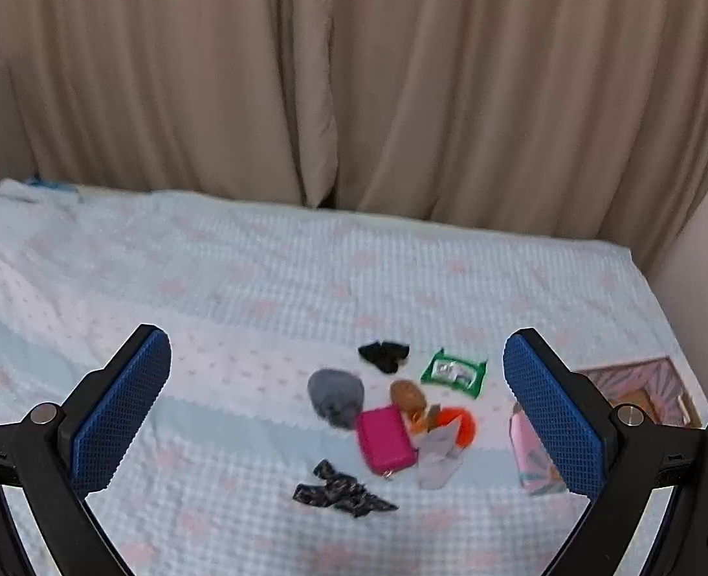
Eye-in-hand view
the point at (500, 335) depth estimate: 79.5 centimeters
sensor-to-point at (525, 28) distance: 67.9 centimeters
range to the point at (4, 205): 77.2 centimeters
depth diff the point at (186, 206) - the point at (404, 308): 17.2 centimeters
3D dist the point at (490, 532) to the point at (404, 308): 48.3 centimeters
